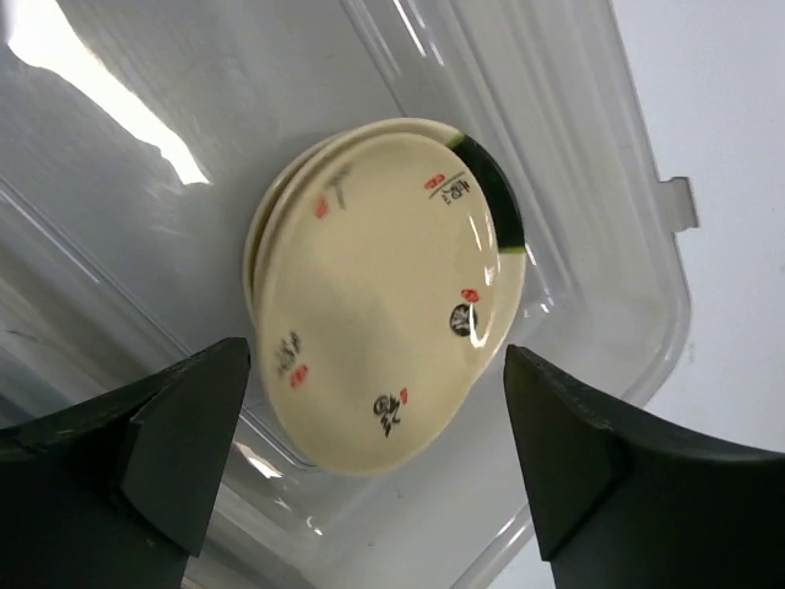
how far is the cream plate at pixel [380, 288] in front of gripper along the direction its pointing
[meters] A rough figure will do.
0.07 meters.
